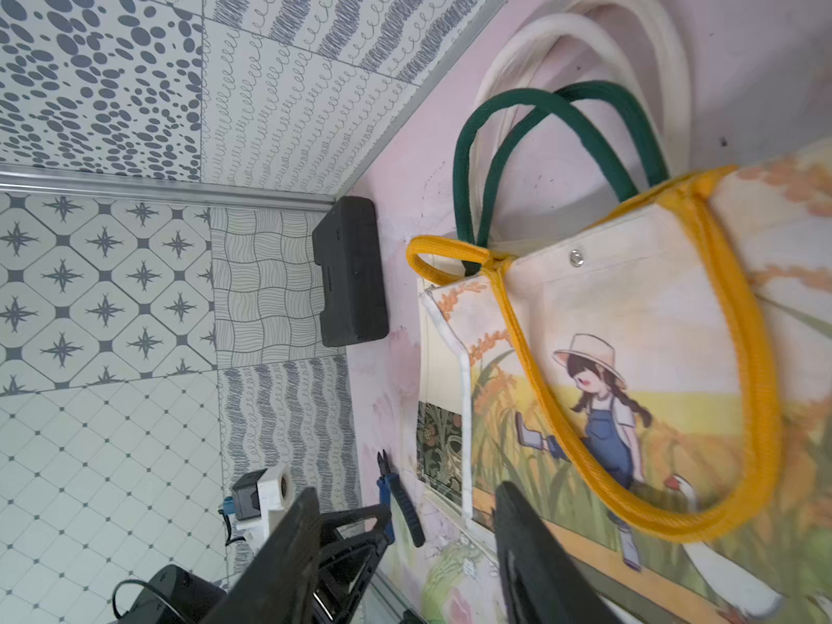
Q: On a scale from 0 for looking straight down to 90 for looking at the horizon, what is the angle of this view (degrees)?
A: 57°
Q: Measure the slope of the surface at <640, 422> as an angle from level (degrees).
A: 13°
